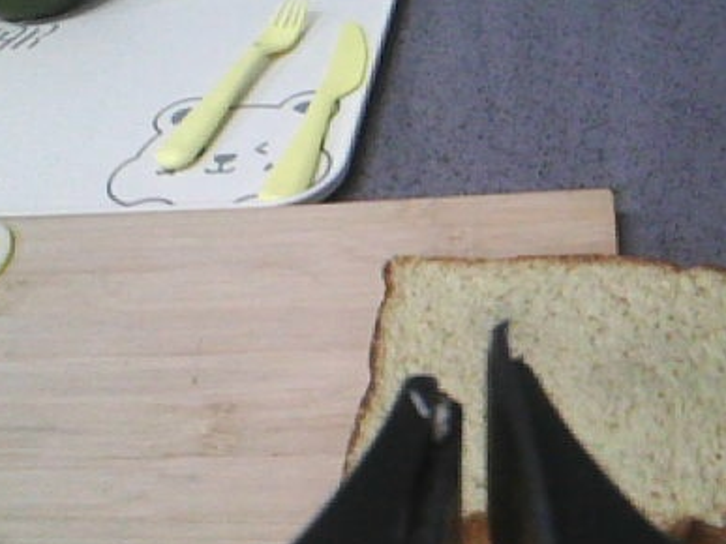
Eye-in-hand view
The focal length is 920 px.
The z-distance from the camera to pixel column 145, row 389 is 36.0 cm.
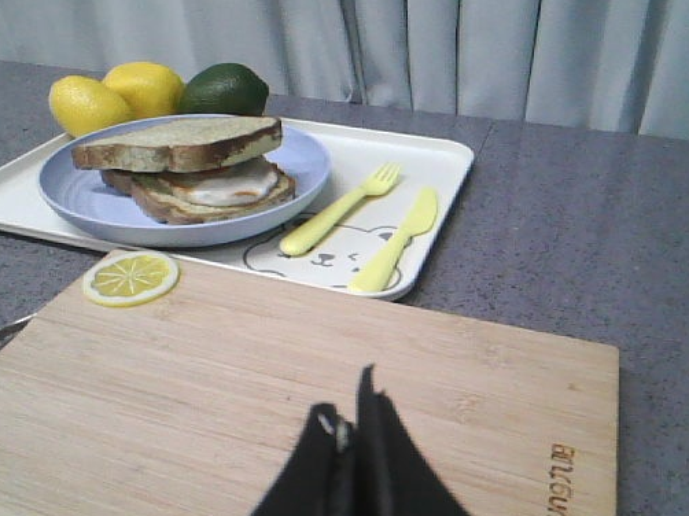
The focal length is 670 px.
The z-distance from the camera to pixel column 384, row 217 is 52.2 cm.
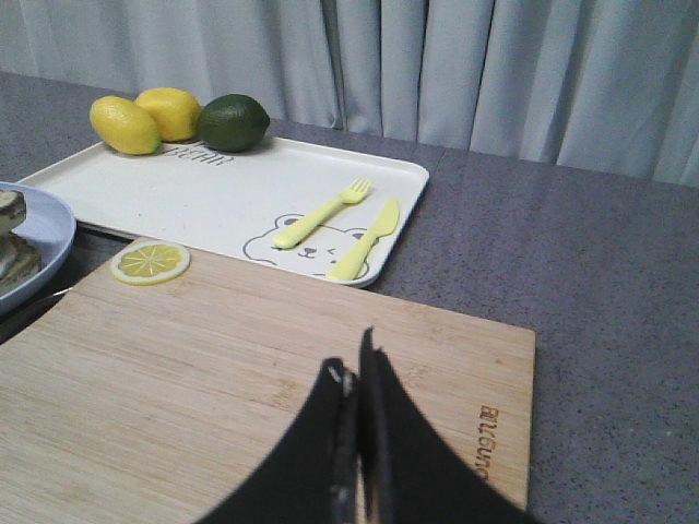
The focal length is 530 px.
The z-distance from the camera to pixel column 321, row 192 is 57.5 cm.
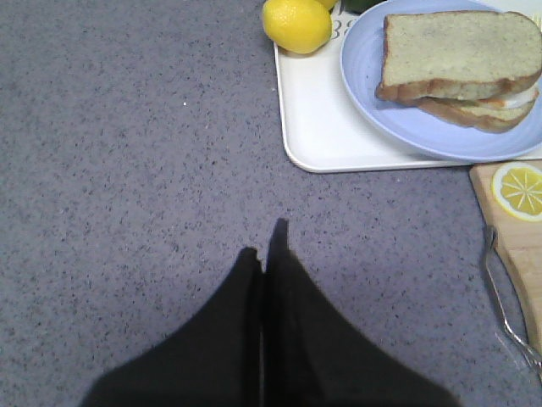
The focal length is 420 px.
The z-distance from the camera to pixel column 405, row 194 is 38.1 cm.
